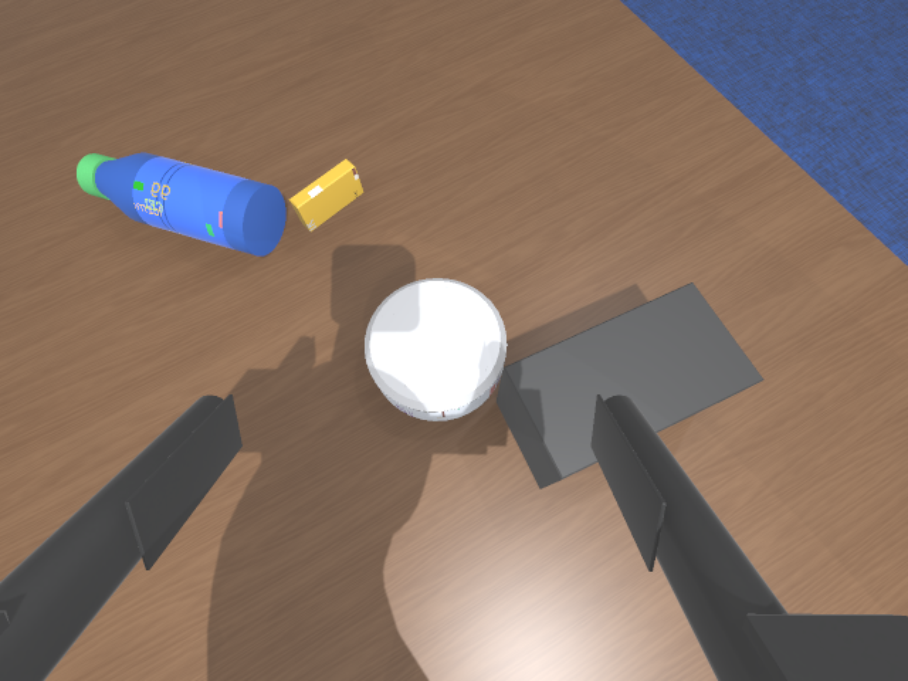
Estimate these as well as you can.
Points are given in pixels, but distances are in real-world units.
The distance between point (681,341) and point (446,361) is 5 inches.
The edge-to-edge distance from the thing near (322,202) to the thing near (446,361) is 4 inches.
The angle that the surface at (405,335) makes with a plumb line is 90°.
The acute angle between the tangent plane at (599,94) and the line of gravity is 90°.
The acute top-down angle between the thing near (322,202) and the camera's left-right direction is 43°.
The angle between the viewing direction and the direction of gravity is 21°.
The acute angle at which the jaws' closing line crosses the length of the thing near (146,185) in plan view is 18°.
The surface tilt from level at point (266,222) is 90°.
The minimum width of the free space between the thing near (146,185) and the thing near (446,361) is 4 inches.
